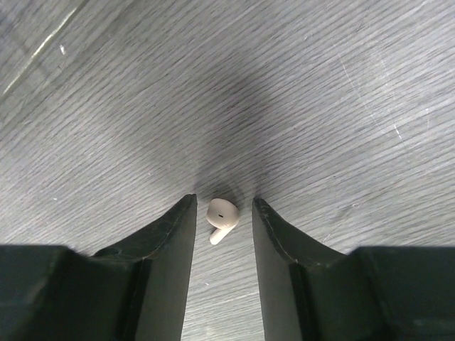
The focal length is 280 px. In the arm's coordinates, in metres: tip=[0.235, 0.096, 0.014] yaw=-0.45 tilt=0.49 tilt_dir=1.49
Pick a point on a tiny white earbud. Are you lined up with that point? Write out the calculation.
Tiny white earbud: at (223, 216)
Going straight down, the gripper lands at: (223, 203)
Gap right in the image ≈ 0.000 m
Gap up in the image ≈ -0.005 m
Image right, in the arm's axes = (cos(yaw), sin(yaw)) = (cos(-0.45), sin(-0.45)) = (0.900, -0.435)
Image up, in the arm's axes = (-sin(yaw), cos(yaw)) = (0.435, 0.900)
Move = gap right · image right + gap up · image up = 0.000 · (0.900, -0.435) + (-0.005) · (0.435, 0.900) = (-0.002, -0.005) m
New position = tip + move = (0.235, 0.096) + (-0.002, -0.005) = (0.233, 0.091) m
Length of the move = √((-0.002)² + (-0.005)²) = 0.005 m
Lined up (within 0.02 m)? 0.005 < 0.02, so yes
